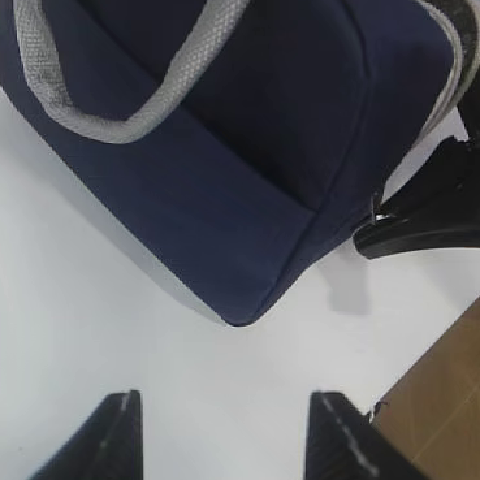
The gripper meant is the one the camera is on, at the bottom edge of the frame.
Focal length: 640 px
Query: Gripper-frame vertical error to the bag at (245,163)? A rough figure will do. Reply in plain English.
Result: Moving 2 cm up aligns it.
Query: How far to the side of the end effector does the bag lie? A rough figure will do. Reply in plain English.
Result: From here, 1 cm right.
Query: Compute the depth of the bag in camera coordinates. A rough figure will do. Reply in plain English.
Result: Approximately 27 cm.
